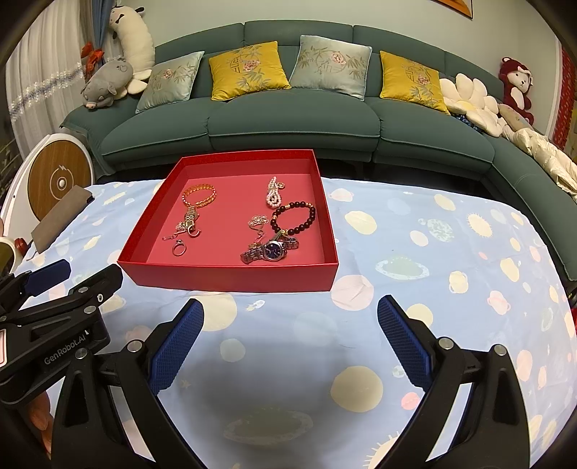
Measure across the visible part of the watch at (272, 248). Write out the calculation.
Real size ≈ 7.0 cm
Endpoints: (242, 261), (296, 239)
Size in pixels = sqrt((296 - 242)^2 + (261 - 239)^2) = 58 px
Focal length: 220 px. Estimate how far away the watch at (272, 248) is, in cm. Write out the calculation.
Distance = focal length * real size / size in pixels = 220 * 7.0 / 58 = 26.6 cm
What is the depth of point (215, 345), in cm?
18.7
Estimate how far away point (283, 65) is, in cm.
101.3
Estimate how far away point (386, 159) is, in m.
0.86
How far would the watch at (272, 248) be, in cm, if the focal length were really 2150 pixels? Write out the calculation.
Distance = focal length * real size / size in pixels = 2150 * 7.0 / 58 = 259.5 cm
